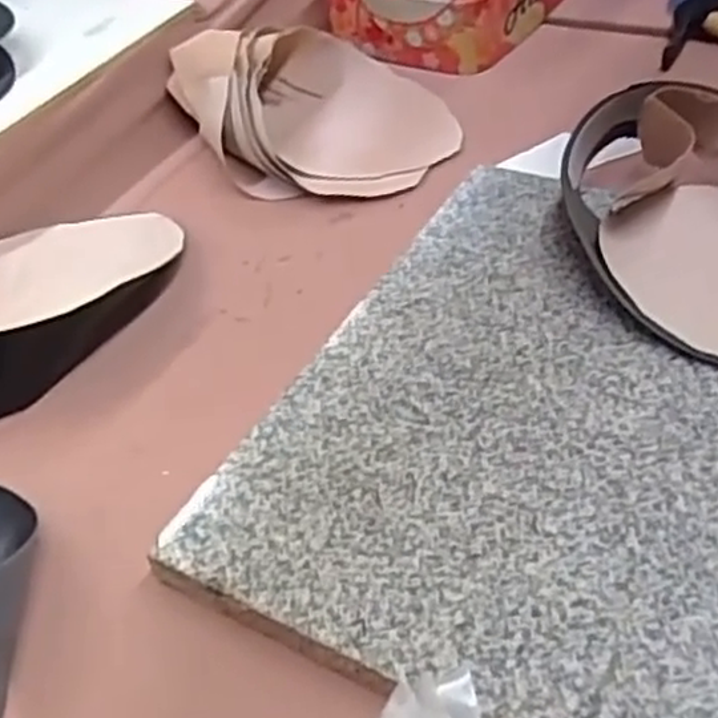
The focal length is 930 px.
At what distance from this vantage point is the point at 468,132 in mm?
779

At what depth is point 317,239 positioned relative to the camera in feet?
2.35

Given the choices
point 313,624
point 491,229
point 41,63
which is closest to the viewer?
point 313,624

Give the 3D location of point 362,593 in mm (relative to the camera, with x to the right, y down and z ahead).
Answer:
(2, 115, 466)

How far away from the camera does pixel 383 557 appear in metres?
0.48

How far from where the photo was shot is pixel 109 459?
22.69 inches

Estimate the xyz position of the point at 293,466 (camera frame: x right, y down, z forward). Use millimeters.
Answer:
(-37, 60, 528)

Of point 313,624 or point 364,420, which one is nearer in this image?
point 313,624

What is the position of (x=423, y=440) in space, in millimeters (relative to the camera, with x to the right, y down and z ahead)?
(37, 46, 531)

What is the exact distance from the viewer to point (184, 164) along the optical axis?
2.638 feet

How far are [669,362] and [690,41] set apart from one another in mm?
440

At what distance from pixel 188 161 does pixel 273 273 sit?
17.8 centimetres

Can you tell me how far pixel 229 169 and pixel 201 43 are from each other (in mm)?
131

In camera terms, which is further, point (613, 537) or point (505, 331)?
point (505, 331)

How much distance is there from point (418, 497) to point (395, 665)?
0.307ft

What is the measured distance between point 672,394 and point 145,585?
0.31 m

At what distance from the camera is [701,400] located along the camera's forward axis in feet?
1.72

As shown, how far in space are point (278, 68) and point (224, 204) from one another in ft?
0.56

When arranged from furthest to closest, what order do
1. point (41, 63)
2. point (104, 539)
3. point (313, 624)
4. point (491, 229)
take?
point (41, 63)
point (491, 229)
point (104, 539)
point (313, 624)

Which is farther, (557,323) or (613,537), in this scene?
(557,323)

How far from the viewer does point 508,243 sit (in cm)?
64.5

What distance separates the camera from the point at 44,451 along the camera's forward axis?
0.58m

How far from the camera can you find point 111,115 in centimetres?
78.5
